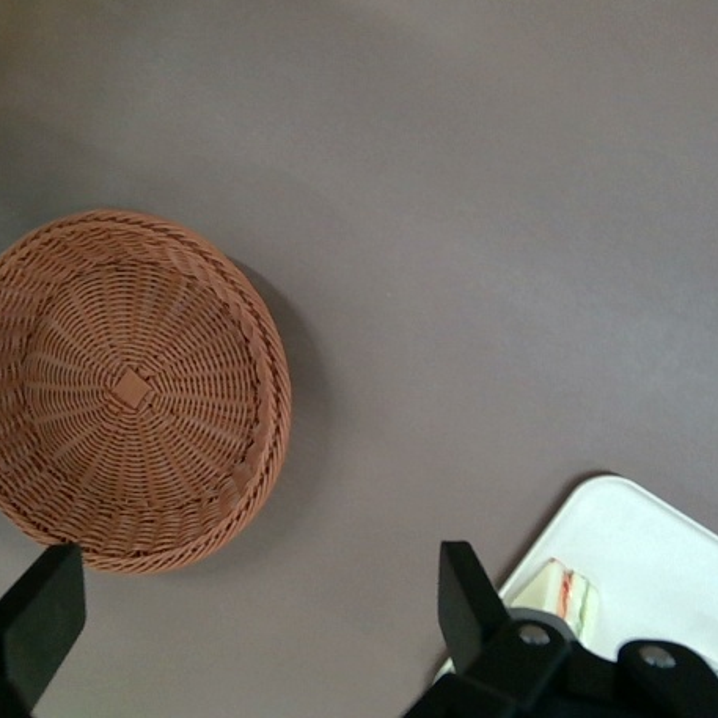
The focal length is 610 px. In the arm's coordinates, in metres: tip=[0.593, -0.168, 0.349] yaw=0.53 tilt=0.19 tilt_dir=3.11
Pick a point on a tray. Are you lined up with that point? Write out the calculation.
Tray: pixel (663, 555)
Where the gripper would land: (389, 384)
Error right in the image ≈ 0.220 m
Error up in the image ≈ -0.136 m
Image right, in the arm's axes = (cos(yaw), sin(yaw)) = (cos(0.53), sin(0.53)) = (0.863, 0.506)
Image up, in the arm's axes = (-sin(yaw), cos(yaw)) = (-0.506, 0.863)
Move = error right · image right + error up · image up = 0.220 · (0.863, 0.506) + (-0.136) · (-0.506, 0.863) = (0.259, -0.006) m
New position = tip + move = (0.593, -0.168) + (0.259, -0.006) = (0.852, -0.174) m
Distance to move = √(0.259² + (-0.006)²) = 0.259 m
Lined up (within 0.02 m)? 0.259 ≥ 0.02, so no
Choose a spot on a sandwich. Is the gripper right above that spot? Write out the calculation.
Sandwich: pixel (566, 599)
Where the gripper would land: (389, 384)
Error right in the image ≈ 0.143 m
Error up in the image ≈ -0.172 m
Image right, in the arm's axes = (cos(yaw), sin(yaw)) = (cos(0.53), sin(0.53)) = (0.863, 0.506)
Image up, in the arm's axes = (-sin(yaw), cos(yaw)) = (-0.506, 0.863)
Move = error right · image right + error up · image up = 0.143 · (0.863, 0.506) + (-0.172) · (-0.506, 0.863) = (0.210, -0.076) m
New position = tip + move = (0.593, -0.168) + (0.210, -0.076) = (0.803, -0.244) m
Distance to move = √(0.210² + (-0.076)²) = 0.223 m
Lined up (within 0.02 m)? 0.223 ≥ 0.02, so no
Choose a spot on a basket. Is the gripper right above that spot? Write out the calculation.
Basket: pixel (121, 390)
Where the gripper would land: (389, 384)
Error right in the image ≈ -0.228 m
Error up in the image ≈ -0.005 m
Image right, in the arm's axes = (cos(yaw), sin(yaw)) = (cos(0.53), sin(0.53)) = (0.863, 0.506)
Image up, in the arm's axes = (-sin(yaw), cos(yaw)) = (-0.506, 0.863)
Move = error right · image right + error up · image up = -0.228 · (0.863, 0.506) + (-0.005) · (-0.506, 0.863) = (-0.194, -0.120) m
New position = tip + move = (0.593, -0.168) + (-0.194, -0.120) = (0.399, -0.288) m
Distance to move = √((-0.194)² + (-0.120)²) = 0.228 m
Lined up (within 0.02 m)? 0.228 ≥ 0.02, so no
